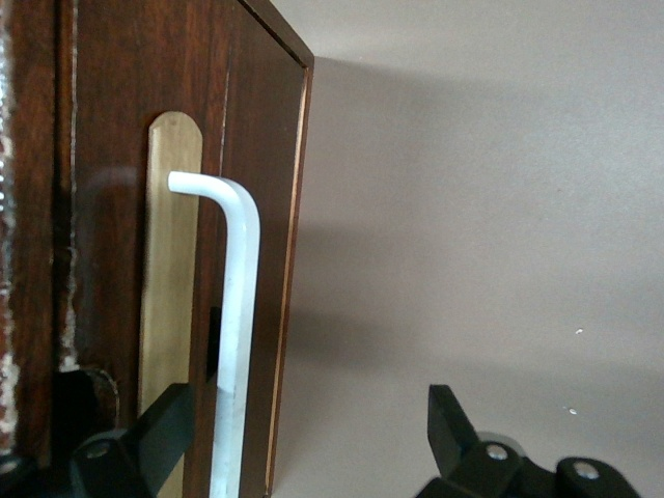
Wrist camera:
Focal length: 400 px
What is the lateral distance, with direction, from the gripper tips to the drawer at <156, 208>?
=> 5.2 centimetres left
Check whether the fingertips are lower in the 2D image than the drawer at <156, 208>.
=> yes
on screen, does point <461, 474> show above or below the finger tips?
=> below
